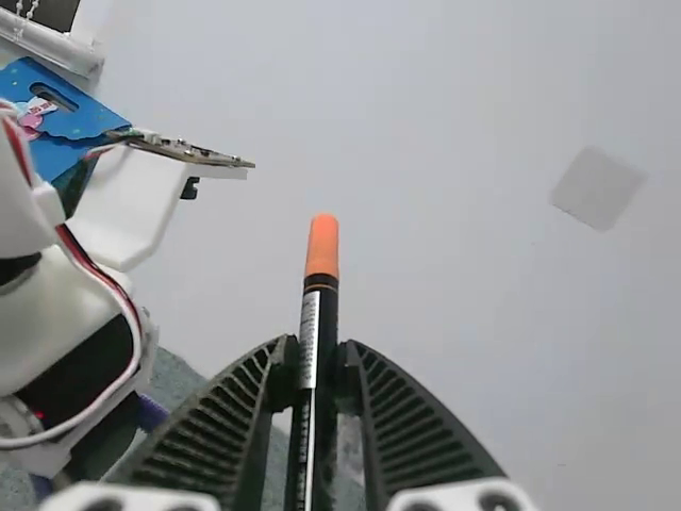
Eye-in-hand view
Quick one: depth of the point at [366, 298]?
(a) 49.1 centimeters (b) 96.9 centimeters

(a)

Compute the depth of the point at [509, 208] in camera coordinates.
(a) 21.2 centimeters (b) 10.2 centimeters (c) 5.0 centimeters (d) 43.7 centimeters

(d)

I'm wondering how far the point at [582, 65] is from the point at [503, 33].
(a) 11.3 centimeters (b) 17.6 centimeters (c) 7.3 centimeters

(c)

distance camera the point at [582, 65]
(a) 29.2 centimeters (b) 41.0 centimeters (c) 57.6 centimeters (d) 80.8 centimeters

(b)

